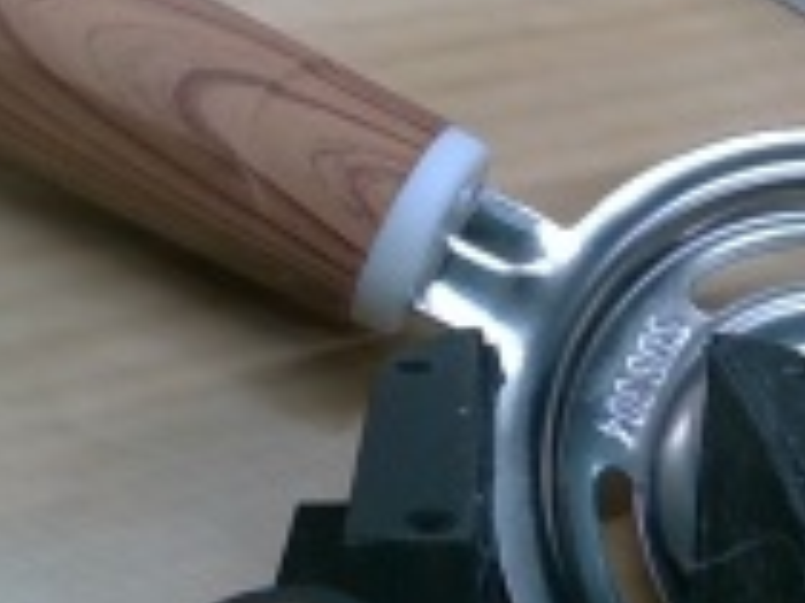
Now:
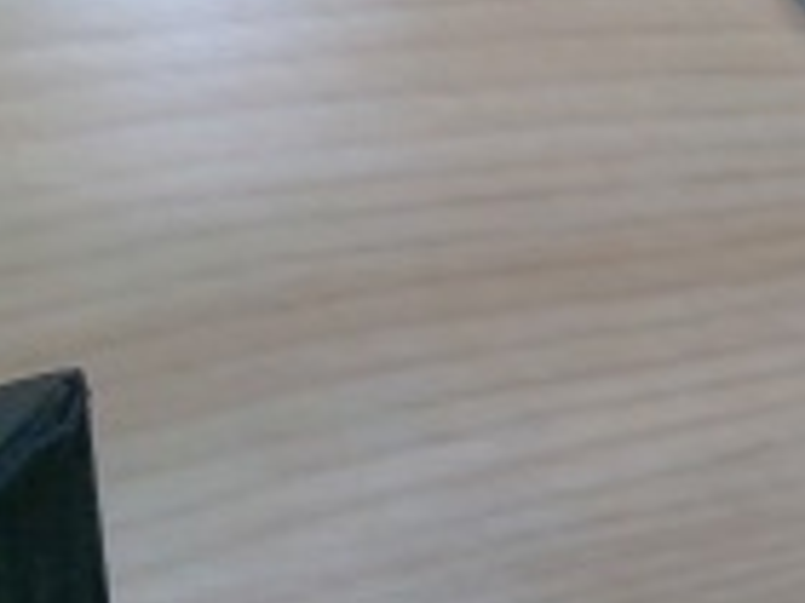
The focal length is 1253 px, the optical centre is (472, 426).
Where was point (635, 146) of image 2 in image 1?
out of view
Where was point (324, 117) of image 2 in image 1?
out of view
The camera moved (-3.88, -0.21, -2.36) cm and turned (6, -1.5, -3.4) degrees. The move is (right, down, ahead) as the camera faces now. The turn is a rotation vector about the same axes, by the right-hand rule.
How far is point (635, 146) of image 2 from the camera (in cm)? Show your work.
Match in image 1: out of view, so can't triangulate
Estimated depth ~ 16.9 cm
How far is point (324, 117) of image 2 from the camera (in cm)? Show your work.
Match in image 1: out of view, so can't triangulate
Estimated depth ~ 15.6 cm
